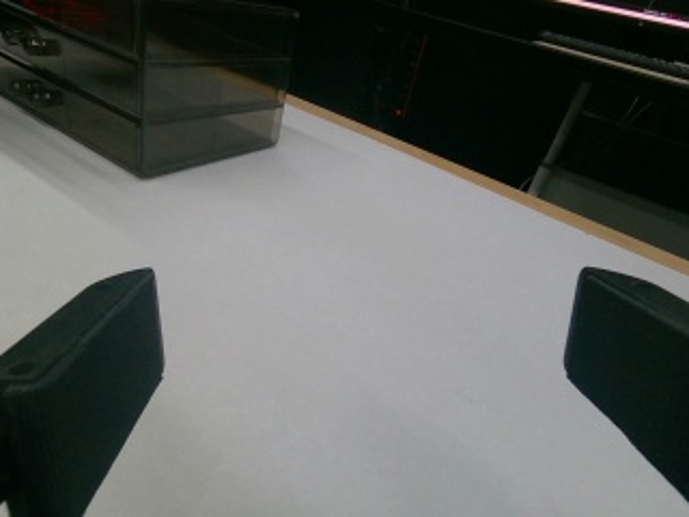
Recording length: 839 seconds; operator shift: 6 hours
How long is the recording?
839 seconds
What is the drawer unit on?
The drawer unit is on a white tabletop.
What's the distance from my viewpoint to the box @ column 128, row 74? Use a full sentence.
The range from the camera to the box @ column 128, row 74 is 260 mm.
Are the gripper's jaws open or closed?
The gripper's jaws are open.
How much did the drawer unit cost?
Can't tell from the photo.
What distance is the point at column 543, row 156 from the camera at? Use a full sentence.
The camera depth at the point at column 543, row 156 is 1741 mm.
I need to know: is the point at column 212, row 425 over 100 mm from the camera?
yes
